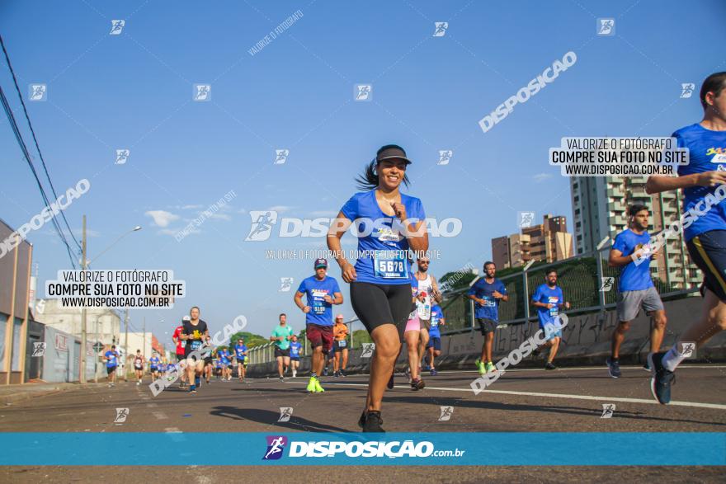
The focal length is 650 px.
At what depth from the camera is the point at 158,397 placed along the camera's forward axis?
43.8 ft

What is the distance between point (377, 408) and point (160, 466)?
1.49 metres

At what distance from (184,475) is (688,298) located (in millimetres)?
11519

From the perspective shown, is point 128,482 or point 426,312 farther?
point 426,312

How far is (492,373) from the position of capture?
500 inches

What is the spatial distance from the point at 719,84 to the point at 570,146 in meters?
8.80

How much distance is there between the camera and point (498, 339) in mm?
19672

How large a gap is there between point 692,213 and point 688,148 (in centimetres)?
48

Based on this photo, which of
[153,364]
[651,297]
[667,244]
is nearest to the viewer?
[651,297]

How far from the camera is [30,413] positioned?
988 centimetres

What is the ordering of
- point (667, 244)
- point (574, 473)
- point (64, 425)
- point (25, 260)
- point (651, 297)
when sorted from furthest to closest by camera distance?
point (25, 260) > point (667, 244) > point (651, 297) > point (64, 425) > point (574, 473)

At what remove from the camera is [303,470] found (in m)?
3.67

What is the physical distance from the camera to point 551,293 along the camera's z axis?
13406 millimetres

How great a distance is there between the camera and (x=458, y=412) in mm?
5867

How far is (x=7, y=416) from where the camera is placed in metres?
9.21

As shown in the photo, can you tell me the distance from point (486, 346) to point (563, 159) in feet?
13.4

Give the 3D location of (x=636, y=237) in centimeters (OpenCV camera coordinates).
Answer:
(367, -6, 870)

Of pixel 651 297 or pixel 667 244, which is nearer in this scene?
pixel 651 297

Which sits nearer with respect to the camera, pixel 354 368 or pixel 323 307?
pixel 323 307

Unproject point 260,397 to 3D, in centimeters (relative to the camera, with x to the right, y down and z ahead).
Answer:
(-170, 256, 1070)

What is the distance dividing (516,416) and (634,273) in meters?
4.61

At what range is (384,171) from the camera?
5.06 meters

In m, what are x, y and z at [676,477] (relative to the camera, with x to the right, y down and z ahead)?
(1.42, 1.07, 2.93)
